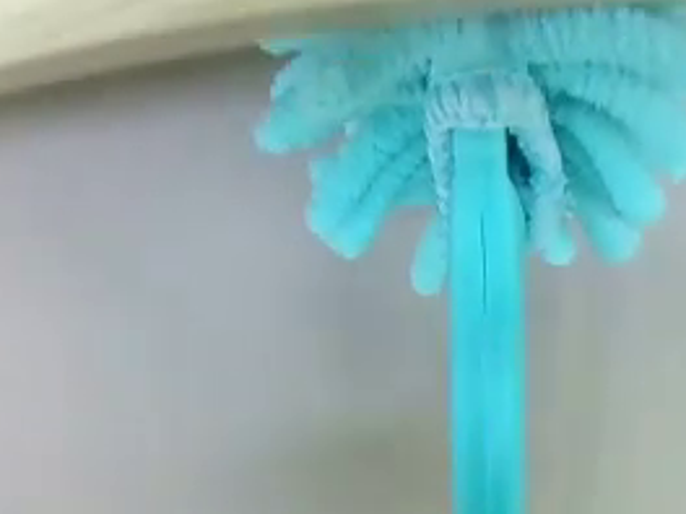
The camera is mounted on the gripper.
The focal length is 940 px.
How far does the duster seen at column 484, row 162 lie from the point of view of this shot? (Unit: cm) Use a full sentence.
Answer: The depth of the duster seen at column 484, row 162 is 11.7 cm.
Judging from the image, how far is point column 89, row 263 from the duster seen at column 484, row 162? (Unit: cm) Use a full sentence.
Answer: Point column 89, row 263 and the duster seen at column 484, row 162 sit about 15.8 cm from each other.
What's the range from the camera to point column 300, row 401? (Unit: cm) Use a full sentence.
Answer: The z-distance from the camera to point column 300, row 401 is 25.0 cm.
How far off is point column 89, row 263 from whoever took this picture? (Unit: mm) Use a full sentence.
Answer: The distance from the camera to point column 89, row 263 is 249 mm.
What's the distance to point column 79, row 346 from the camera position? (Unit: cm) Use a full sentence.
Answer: Point column 79, row 346 is at a depth of 25.2 cm.
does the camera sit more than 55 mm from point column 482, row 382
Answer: Yes
